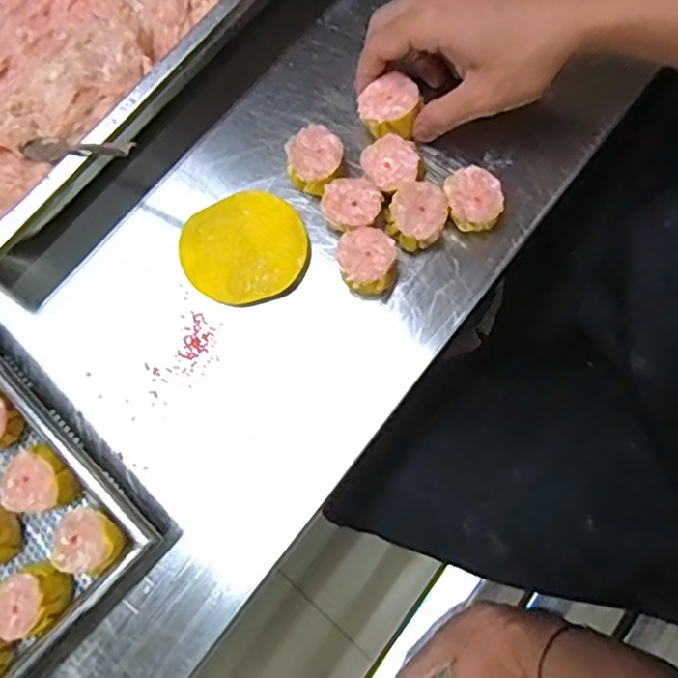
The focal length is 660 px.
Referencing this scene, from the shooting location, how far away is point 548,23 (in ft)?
1.127

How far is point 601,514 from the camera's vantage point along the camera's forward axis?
1.542 feet

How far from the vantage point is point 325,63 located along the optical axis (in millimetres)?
456

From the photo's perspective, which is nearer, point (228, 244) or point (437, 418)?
point (228, 244)

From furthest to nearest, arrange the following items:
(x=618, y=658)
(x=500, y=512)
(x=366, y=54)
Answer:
(x=500, y=512), (x=618, y=658), (x=366, y=54)

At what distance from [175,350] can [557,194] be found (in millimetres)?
272

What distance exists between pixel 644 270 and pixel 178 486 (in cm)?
36.5

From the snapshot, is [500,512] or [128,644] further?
[500,512]

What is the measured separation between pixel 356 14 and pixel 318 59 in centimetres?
4.7

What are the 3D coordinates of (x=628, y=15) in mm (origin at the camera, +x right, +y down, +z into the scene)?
(153, -171, 329)

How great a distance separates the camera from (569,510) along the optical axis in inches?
18.93

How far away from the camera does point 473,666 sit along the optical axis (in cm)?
56.3

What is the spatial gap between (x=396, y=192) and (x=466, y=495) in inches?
9.57

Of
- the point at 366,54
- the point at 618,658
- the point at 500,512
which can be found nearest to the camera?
the point at 366,54

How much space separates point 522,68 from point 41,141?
30.3 cm

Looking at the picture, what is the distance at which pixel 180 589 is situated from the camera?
0.413 meters

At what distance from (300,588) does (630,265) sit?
0.908 m

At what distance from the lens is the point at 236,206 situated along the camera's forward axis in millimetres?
429

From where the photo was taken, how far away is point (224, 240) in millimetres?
427

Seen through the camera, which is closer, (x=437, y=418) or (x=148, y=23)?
(x=148, y=23)

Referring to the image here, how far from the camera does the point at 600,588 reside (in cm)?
51.3

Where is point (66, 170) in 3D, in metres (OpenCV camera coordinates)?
(-0.165, -0.103, 0.385)

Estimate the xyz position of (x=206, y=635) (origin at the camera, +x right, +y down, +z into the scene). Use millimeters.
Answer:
(-77, 169, 406)
